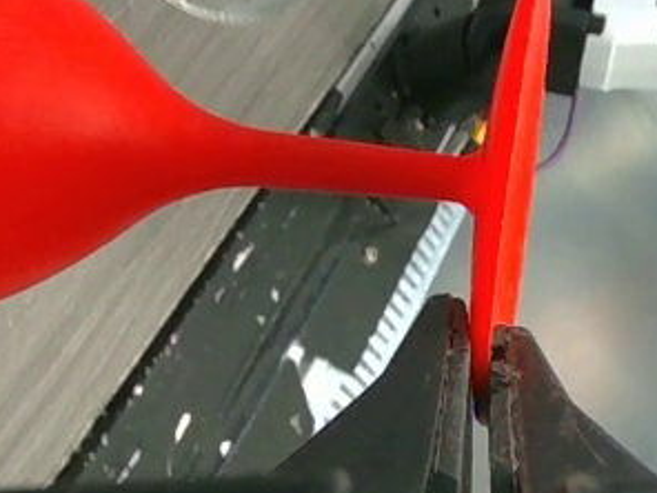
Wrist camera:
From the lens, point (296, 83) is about 58.1 cm away.
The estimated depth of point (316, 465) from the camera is 8.6 cm.
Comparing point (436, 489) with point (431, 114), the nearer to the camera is point (436, 489).
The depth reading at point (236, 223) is 53.8 cm.
